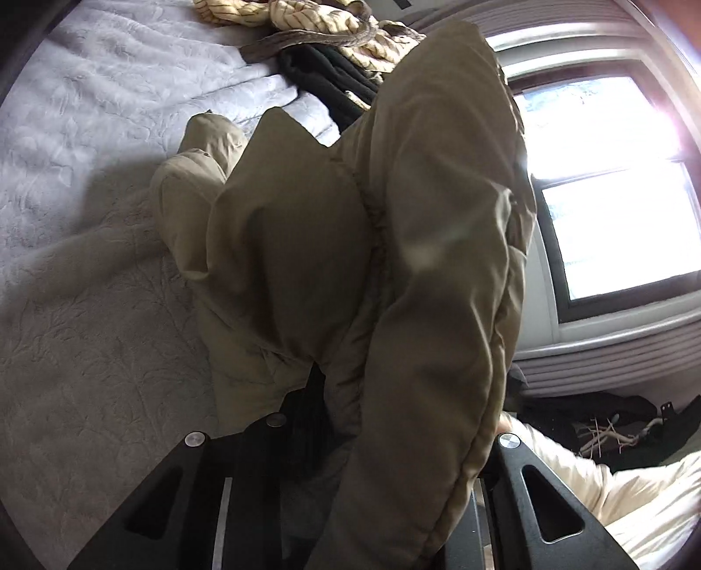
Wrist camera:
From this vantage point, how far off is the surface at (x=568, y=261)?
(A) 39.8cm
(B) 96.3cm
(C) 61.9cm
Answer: (B) 96.3cm
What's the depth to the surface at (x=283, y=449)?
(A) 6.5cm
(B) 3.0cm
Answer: (A) 6.5cm
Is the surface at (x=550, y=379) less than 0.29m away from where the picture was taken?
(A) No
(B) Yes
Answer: (A) No
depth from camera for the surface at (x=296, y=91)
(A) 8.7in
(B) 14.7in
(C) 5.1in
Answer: (B) 14.7in
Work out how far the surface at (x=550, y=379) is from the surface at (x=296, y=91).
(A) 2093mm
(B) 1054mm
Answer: (B) 1054mm
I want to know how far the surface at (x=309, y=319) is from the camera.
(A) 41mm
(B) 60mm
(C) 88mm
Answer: (C) 88mm
